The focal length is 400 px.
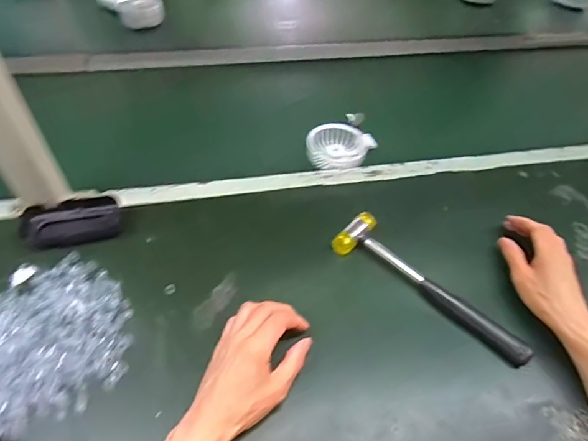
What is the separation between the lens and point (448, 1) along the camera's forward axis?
3.848 ft

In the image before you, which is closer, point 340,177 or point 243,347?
point 243,347

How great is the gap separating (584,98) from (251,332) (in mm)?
1073

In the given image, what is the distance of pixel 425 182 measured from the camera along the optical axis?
2.029 feet

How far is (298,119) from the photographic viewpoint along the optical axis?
1.266 meters

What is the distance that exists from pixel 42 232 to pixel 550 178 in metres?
0.695

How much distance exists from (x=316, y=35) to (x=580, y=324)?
1481 mm

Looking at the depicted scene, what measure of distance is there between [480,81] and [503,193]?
0.844 meters

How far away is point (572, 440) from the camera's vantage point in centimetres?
38.6

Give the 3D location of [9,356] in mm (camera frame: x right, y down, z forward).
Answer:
(-276, 132, 389)

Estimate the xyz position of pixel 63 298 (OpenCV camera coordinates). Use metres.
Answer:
(-0.247, 0.084, 0.431)

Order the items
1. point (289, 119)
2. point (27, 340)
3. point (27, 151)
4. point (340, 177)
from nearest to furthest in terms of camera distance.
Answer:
1. point (27, 340)
2. point (27, 151)
3. point (340, 177)
4. point (289, 119)

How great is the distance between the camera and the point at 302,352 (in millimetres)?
388

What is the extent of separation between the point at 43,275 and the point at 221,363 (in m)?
0.238

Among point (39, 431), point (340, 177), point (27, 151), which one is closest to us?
point (39, 431)

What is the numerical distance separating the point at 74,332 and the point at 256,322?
0.191 m

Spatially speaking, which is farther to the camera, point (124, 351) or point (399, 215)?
point (399, 215)

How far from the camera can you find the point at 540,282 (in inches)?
17.34

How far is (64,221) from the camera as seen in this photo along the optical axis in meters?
0.484

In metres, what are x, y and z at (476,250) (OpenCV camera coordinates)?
(0.263, 0.043, 0.579)

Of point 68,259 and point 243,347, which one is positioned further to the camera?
point 68,259

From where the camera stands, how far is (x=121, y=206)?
498 millimetres

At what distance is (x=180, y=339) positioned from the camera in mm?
412
